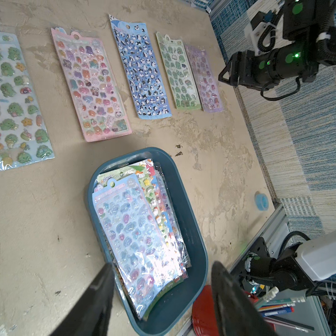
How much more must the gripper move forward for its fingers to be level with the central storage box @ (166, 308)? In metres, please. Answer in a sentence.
Projected onto the approach axis, the distance from the fingertips to the central storage box @ (166, 308) comes to 0.105 m.
